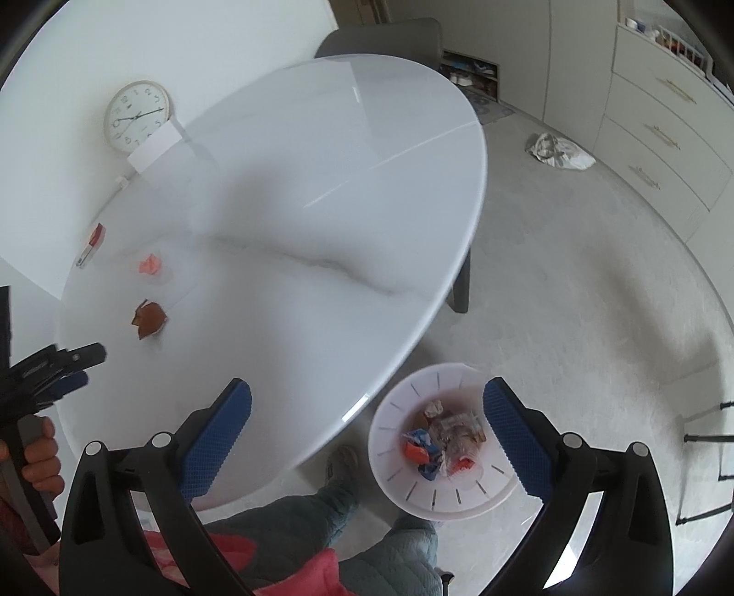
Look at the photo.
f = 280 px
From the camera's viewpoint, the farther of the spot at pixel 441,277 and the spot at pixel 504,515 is the spot at pixel 504,515.
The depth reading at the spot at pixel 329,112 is 41.7 cm.
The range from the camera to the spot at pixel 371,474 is 81.2 cm.
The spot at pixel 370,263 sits 25.8 cm from the camera.
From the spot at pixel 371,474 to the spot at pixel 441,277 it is 82.5 cm.
